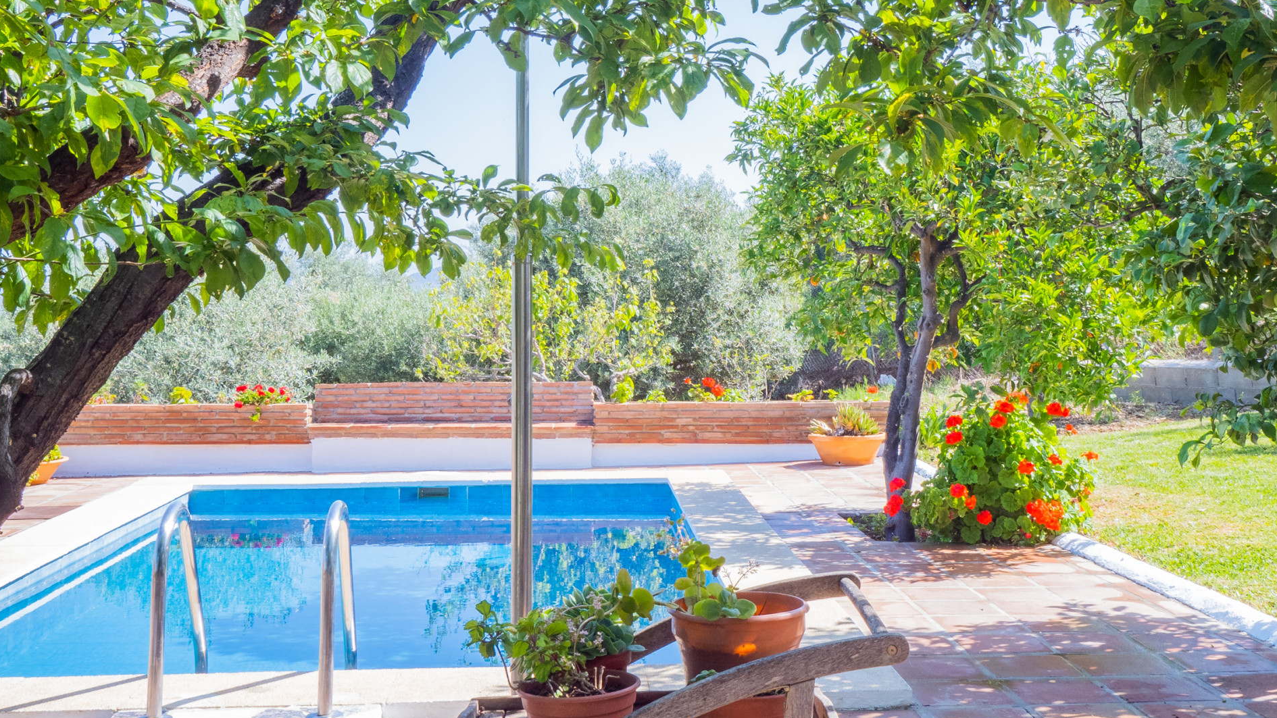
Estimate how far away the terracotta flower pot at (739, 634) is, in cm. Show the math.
Edge pixels: (675, 638), (807, 606)
True span ≈ 22.2 cm
Span in pixels = √((807 - 675)² + (638 - 606)²) = 136 px
Focal length ≈ 1140 px
Distance = focal length · true span / span in pixels = 1140 · 22.2 / 136 = 186.1 cm
